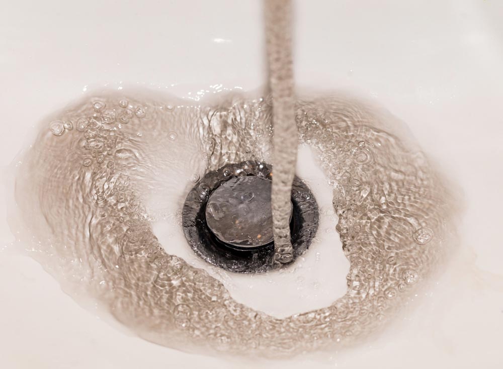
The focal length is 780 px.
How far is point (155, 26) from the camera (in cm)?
37.2
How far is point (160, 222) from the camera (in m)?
0.362
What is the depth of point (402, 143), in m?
0.361
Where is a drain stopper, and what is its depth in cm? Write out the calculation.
Pixel: (244, 217)
Endpoints: (182, 217), (318, 218)
Apparent span = sqrt((318 - 182)**2 + (218 - 217)**2) = 136 px
Real span ~ 6.4 cm
Depth = focal length * real span / apparent span = 780 * 6.4 / 136 = 36.7 cm
